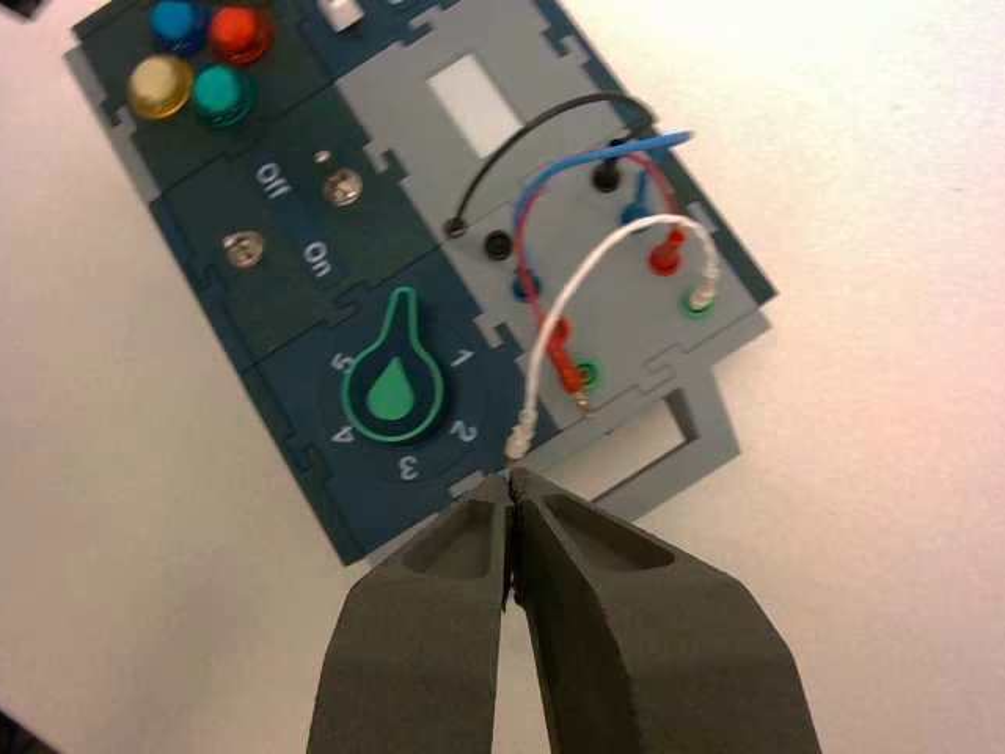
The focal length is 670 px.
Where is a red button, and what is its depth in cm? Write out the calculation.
Pixel: (252, 43)
Opposite edges: (211, 34), (272, 39)
Apparent size = √((272 − 211)² + (39 − 34)²) = 61 px
Actual size ≈ 2.8 cm
Depth = focal length × actual size ÷ apparent size = 670 × 2.8 ÷ 61 = 30.8 cm
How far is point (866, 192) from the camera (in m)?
0.36
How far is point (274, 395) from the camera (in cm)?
29.8
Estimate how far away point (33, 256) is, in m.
0.42
